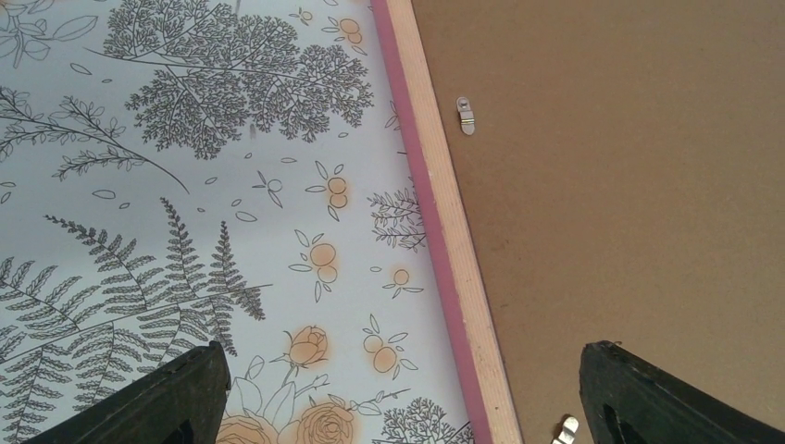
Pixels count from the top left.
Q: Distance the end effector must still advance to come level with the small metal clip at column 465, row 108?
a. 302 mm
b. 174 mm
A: b
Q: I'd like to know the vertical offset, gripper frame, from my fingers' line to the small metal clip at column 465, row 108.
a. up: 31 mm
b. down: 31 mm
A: a
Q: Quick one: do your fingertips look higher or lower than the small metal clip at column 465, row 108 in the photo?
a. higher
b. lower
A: b
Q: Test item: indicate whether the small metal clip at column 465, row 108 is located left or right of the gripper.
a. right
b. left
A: a
